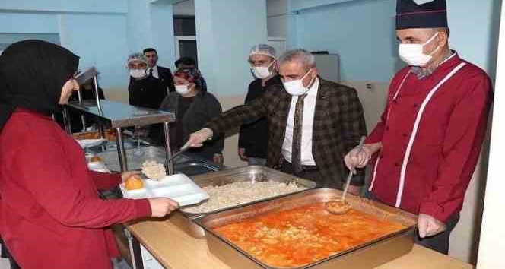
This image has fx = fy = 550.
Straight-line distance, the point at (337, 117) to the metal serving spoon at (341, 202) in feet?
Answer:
2.1
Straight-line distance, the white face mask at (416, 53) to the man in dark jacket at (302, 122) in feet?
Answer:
2.3
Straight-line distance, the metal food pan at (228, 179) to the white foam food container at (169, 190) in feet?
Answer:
1.4
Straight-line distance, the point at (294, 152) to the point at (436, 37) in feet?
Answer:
2.7
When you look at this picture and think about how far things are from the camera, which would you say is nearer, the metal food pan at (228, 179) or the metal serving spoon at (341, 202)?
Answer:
metal serving spoon
